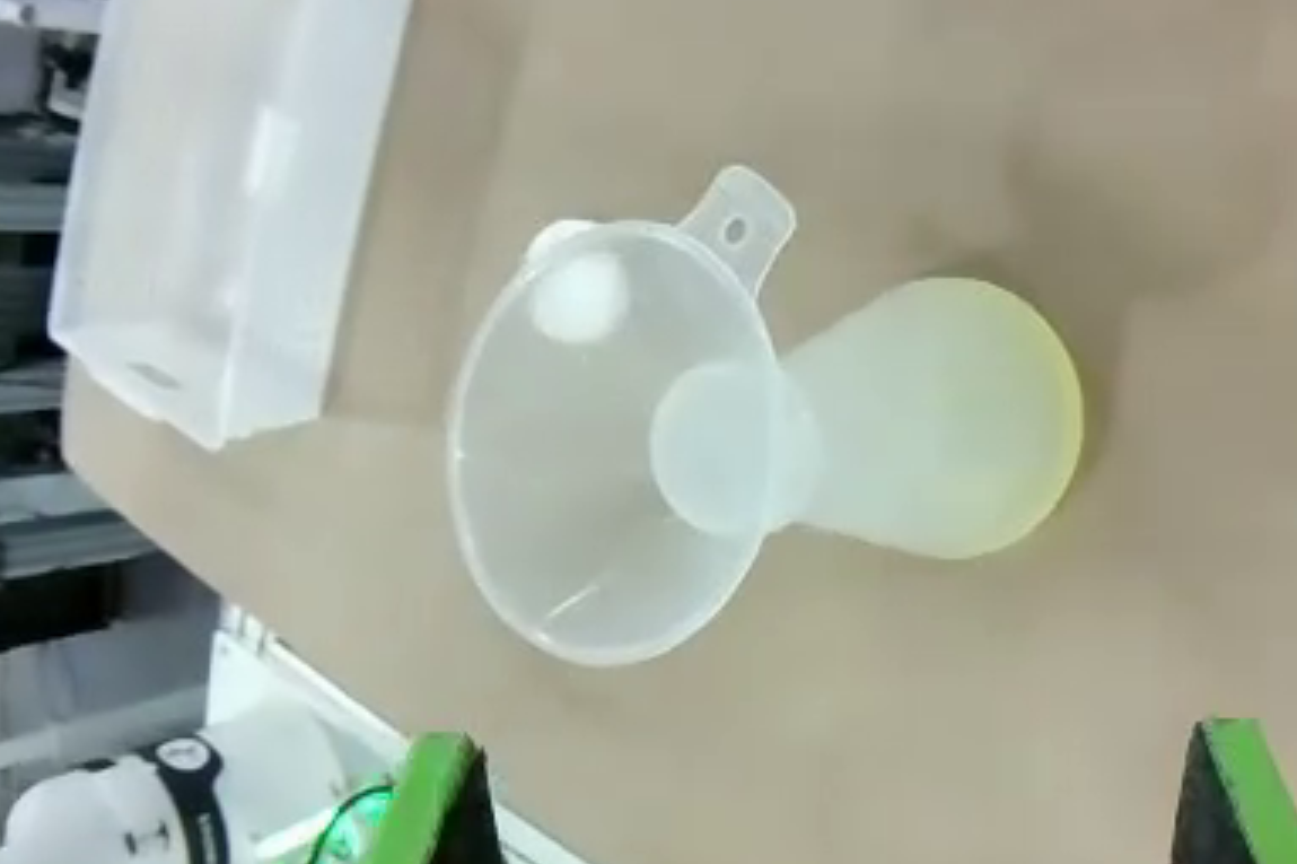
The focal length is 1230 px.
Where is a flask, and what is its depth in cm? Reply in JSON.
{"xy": [943, 418], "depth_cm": 37.9}
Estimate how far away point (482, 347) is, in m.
0.30
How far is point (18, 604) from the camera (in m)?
2.06
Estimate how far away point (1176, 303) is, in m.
0.42
